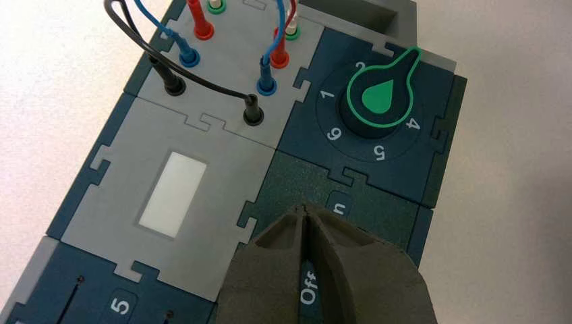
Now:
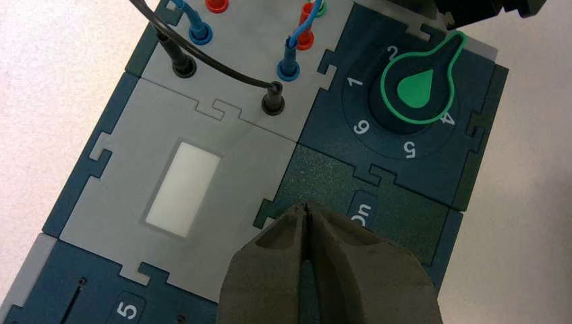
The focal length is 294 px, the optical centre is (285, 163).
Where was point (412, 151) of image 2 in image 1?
[382, 154]
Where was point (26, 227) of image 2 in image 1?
[32, 240]
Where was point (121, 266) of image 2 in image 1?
[115, 265]
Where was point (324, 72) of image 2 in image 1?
[299, 87]
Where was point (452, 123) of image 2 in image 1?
[418, 127]
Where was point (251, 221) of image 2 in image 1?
[234, 221]
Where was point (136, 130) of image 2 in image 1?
[132, 142]
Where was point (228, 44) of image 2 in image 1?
[213, 65]
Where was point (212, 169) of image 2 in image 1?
[199, 175]
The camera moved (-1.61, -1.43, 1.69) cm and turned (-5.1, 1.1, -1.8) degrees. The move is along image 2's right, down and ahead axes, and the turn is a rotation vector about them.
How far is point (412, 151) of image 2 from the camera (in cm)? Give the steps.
Match in image 1: (382, 154)
Lens distortion: small
With the camera's turn undone = (382, 154) rotated by (5.1, -1.1, 1.8) degrees = (377, 131)
Disparity in x = 377 − 412 = -35 px
Pixels from centre = 377 − 285 = 92 px
Depth = (focal length × move right − pixels from centre × move ahead) / disparity = (294 × (-1.61) − 92 × 1.69) / (-35) = (-473.34 − 155.48) / (-35) = -628.82 / (-35) = 18.0 cm
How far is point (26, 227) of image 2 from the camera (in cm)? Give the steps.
Match in image 1: (32, 240)
Lens distortion: small
With the camera's turn undone = (32, 240) rotated by (5.1, -1.1, 1.8) degrees = (25, 206)
Disparity in y = 206 − 227 = -21 px
Pixels from centre = 206 − 163 = 43 px
Depth = (focal length × move down − pixels from centre × move ahead) / disparity = (294 × (-1.43) − 43 × 1.69) / (-21) = (-420.42 − 72.67) / (-21) = -493.09 / (-21) = 23.5 cm
